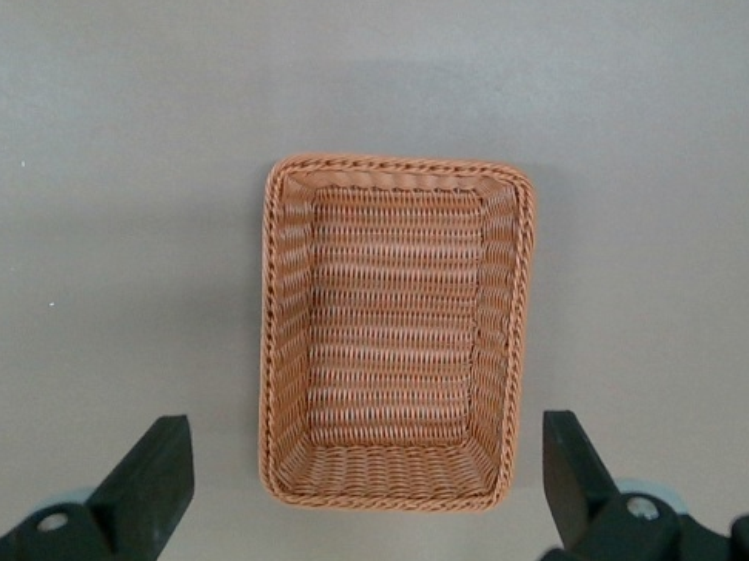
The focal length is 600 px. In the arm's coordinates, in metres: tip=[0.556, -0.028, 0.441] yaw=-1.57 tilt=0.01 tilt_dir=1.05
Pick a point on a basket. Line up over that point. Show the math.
Basket: at (398, 258)
Where the gripper would land: (396, 218)
Error right in the picture: about 0.002 m
Error up in the picture: about -0.039 m
Picture right, in the arm's axes = (cos(yaw), sin(yaw)) = (cos(-1.57), sin(-1.57)) = (0.001, -1.000)
Picture up, in the arm's axes = (-sin(yaw), cos(yaw)) = (1.000, 0.001)
Move = error right * picture right + error up * picture up = 0.002 * (0.001, -1.000) + (-0.039) * (1.000, 0.001) = (-0.039, -0.002) m
Target = tip + move = (0.556, -0.028) + (-0.039, -0.002) = (0.517, -0.030) m
Distance to move = sqrt((-0.039)^2 + (-0.002)^2) = 0.039 m
Lined up before the move (within 0.02 m)? 0.039 >= 0.02, so no
